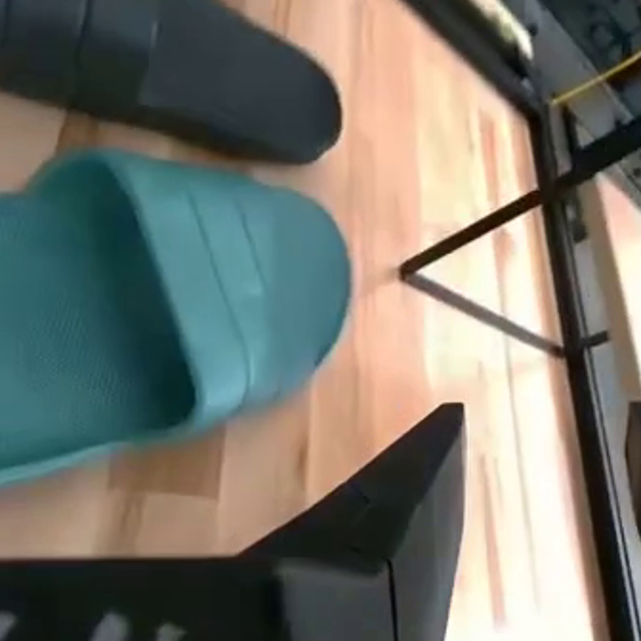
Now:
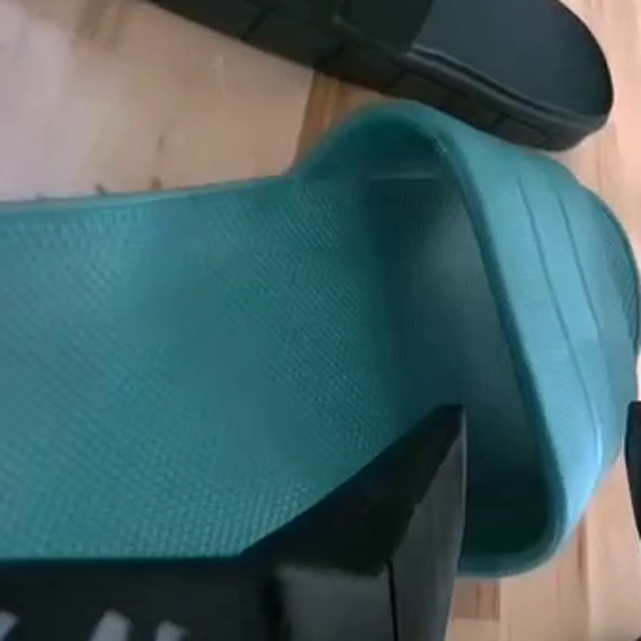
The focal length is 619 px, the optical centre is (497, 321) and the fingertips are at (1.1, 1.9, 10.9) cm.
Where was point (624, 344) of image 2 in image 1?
[322, 307]
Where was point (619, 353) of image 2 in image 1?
[303, 312]
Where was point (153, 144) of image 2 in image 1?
out of view
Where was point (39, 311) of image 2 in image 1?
out of view
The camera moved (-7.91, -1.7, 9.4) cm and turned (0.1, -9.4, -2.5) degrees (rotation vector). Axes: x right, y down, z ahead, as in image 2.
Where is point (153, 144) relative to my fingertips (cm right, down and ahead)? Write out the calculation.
Match in image 1: out of view, so can't triangulate
Depth ≈ 15.1 cm
Right of the camera = (x - centre x) · depth / focal length = (153 - 497) · 15.1 / 619 = -8.4 cm
Down from the camera = (y - centre y) · depth / focal length = (144 - 321) · 15.1 / 619 = -4.3 cm
From the fingertips = (right, down, depth) - fingertips = (-8.4, -4.3, 15.1) - (1.1, 1.9, 10.9) = (-9.5, -6.2, 4.2) cm
Between the fingers? no
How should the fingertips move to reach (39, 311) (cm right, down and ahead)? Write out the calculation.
Match in image 1: out of view, so can't triangulate
Depth ≈ 10.2 cm
Right of the camera ≈ -7.7 cm
Down from the camera ≈ -0.2 cm
From the fingertips = (right, down, depth) - fingertips = (-7.7, -0.2, 10.2) - (1.1, 1.9, 10.9) = (-8.8, -2.1, -0.7) cm
Between the fingers? no
